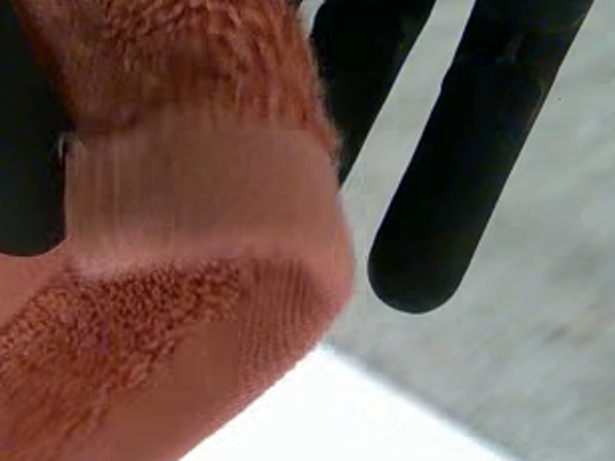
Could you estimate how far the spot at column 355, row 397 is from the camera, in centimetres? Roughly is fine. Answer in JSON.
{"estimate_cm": 60}
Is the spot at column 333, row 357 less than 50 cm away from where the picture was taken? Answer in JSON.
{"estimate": false}
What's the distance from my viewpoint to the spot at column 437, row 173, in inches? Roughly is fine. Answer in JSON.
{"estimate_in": 5}
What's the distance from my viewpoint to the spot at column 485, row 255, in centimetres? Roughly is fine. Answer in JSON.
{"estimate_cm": 63}
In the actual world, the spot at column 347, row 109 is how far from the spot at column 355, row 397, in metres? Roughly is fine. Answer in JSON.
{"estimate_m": 0.48}
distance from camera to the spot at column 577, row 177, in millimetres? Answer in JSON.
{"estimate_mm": 613}
